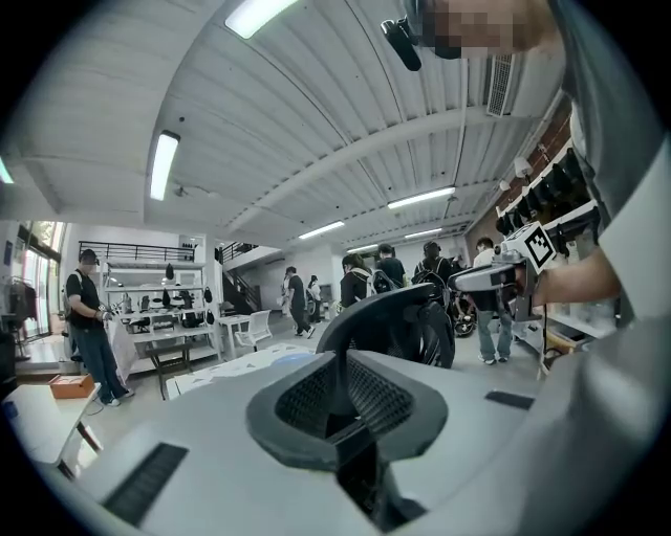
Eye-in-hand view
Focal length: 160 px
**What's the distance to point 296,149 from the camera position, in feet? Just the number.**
5.5

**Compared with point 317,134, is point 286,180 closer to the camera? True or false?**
False.

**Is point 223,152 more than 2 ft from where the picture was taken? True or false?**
True.

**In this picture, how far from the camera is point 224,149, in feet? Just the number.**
4.5

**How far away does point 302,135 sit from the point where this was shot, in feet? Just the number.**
4.8

